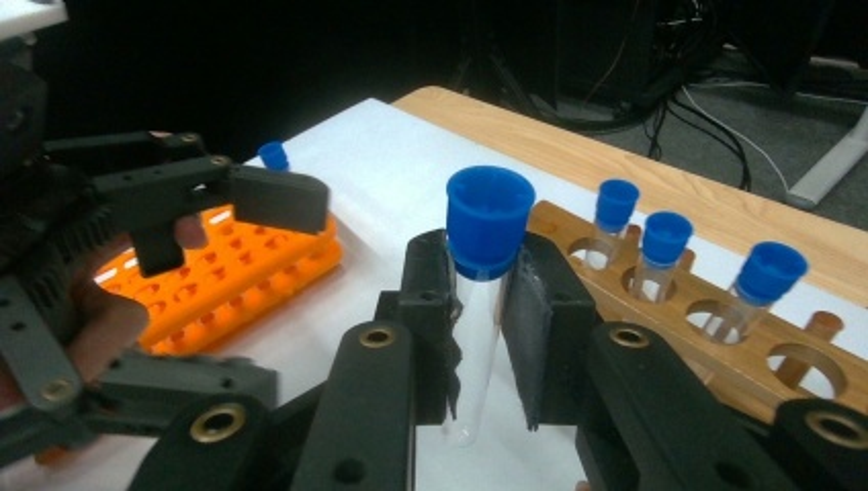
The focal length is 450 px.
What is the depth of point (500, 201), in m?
0.072
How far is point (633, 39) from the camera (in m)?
1.358
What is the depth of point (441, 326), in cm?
7.4
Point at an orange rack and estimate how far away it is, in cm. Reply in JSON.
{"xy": [256, 264], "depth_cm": 30.8}
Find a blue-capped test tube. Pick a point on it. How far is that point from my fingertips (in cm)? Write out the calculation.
Where the fingertips would meet: at (468, 270), depth ≈ 11.2 cm
Blue-capped test tube: at (776, 264), depth ≈ 14.7 cm
Ahead = object depth - fingertip depth = 14.7 - 11.2 = 3.5 cm
Right of the fingertips ≈ 10.6 cm
Down from the fingertips ≈ 0.0 cm
Straight-line distance = sqrt(ahead^2 + right^2 + down^2) = sqrt(3.5^2 + 10.6^2 + 0.0^2) = 11.2 cm
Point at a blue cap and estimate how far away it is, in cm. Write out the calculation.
Pixel: (492, 195)
Opposite edges: (490, 166), (490, 279)
Span in the image = 279 - 166 = 113 px
Real span ≈ 1.9 cm
Depth = focal length * real span / span in the image = 450 * 1.9 / 113 = 7.6 cm
